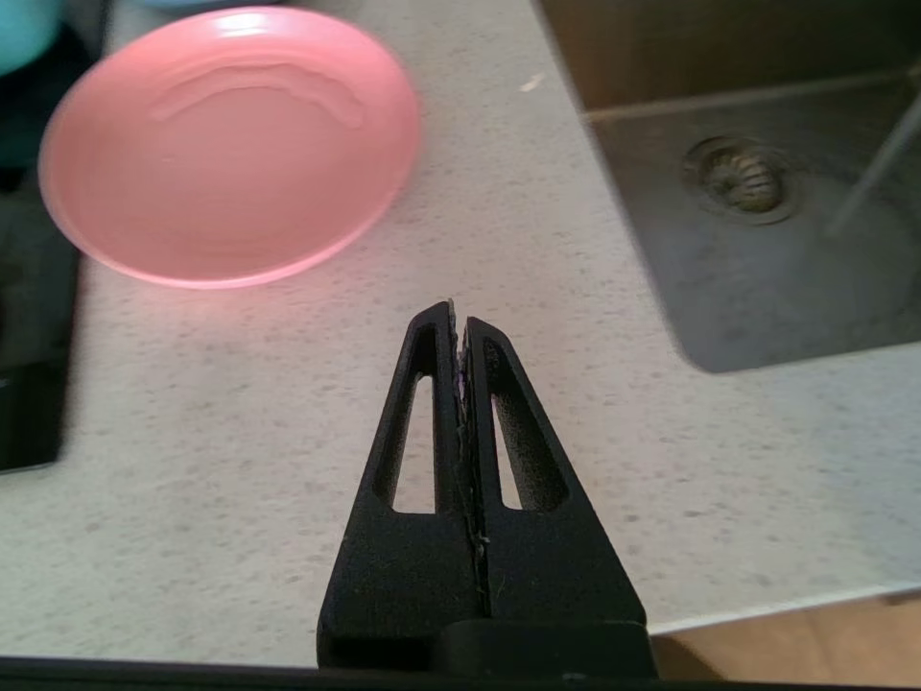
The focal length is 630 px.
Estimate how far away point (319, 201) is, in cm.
35.1
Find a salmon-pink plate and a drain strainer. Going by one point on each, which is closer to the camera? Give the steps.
Salmon-pink plate: pixel (230, 145), depth ≈ 37.1 cm
Drain strainer: pixel (742, 185), depth ≈ 61.5 cm
Depths: 37.1 < 61.5
Closer to the camera: salmon-pink plate
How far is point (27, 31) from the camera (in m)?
0.383
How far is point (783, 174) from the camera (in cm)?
61.9
